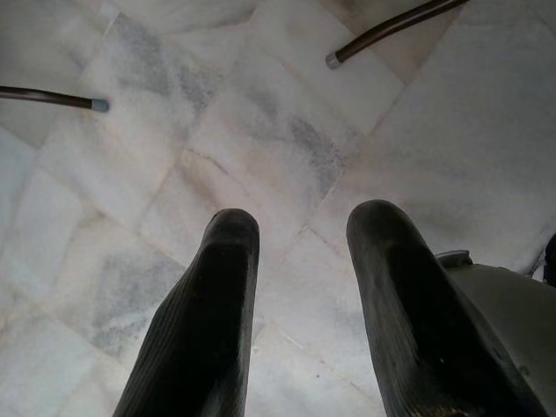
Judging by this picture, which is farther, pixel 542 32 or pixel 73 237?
pixel 73 237

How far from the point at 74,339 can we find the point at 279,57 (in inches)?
27.96

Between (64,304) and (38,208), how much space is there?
0.705 ft

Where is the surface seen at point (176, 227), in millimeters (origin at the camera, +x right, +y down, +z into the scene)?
(-199, 38, 711)

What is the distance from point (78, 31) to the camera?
761 millimetres

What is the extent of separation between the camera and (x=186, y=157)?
69.8 centimetres

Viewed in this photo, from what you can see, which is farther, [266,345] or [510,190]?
[266,345]

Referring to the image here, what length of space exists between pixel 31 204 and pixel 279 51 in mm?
615

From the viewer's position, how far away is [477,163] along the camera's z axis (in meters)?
0.60

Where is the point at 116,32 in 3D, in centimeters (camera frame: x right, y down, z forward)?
(-32.7, -35.6, 73.2)

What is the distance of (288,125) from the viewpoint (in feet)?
2.16

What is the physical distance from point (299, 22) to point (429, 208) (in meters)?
0.40

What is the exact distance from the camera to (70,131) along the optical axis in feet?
2.49

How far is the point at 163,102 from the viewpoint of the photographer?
706 millimetres

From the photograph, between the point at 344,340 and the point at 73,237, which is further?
the point at 73,237

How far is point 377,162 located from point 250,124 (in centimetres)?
24.1

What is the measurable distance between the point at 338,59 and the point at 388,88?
100mm

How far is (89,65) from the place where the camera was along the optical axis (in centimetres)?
75.1

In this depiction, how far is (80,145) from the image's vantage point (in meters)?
0.75

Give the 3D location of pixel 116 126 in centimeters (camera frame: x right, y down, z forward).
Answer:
(-32.6, -16.6, 73.1)

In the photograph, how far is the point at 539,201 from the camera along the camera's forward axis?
1.917 ft
